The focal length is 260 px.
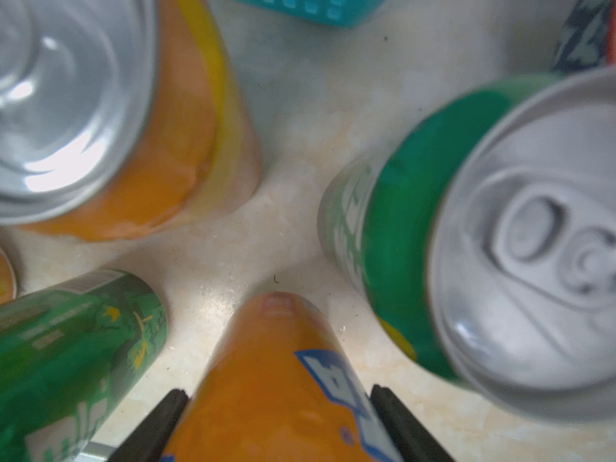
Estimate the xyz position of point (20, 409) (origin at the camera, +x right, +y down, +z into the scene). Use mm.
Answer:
(-87, 50, 66)

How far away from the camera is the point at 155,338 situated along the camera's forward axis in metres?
0.139

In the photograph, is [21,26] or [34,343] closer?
[21,26]

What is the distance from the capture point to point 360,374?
0.168 metres

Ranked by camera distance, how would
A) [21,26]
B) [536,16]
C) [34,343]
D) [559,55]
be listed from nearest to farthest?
[21,26] → [34,343] → [559,55] → [536,16]

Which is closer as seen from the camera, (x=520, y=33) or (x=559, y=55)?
(x=559, y=55)

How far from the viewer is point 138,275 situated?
15.1 cm

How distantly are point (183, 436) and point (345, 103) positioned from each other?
0.152 metres

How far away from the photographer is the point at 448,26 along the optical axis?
0.485 ft

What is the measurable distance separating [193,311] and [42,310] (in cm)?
7.3

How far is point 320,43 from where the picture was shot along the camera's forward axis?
0.144 metres

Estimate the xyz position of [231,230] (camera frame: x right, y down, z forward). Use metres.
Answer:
(-0.047, 0.000, 0.152)

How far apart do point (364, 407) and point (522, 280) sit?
48 mm

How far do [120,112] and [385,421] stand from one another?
0.099 m

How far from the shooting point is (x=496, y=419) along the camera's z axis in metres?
0.178

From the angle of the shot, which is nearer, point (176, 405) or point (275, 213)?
point (176, 405)

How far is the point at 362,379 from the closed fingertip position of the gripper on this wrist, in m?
0.095

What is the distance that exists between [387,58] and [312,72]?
0.040 m

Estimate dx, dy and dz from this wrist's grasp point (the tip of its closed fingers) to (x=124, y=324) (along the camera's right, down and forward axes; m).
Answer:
(-0.084, -0.011, 0.028)

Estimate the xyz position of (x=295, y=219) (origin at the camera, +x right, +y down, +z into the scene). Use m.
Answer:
(-0.009, -0.006, 0.153)

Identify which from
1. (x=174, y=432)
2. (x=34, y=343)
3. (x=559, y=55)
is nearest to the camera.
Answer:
(x=174, y=432)

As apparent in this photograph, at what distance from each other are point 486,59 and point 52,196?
19.1 cm

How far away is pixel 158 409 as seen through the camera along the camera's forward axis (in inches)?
2.70

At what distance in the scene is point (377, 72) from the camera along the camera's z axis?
14.8cm

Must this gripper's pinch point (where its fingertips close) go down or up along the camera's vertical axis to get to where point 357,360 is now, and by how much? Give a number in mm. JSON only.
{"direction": "down", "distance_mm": 23}

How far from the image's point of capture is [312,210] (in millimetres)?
154

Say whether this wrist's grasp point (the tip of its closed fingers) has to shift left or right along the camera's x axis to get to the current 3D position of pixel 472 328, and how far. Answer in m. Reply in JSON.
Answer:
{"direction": "right", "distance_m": 0.039}
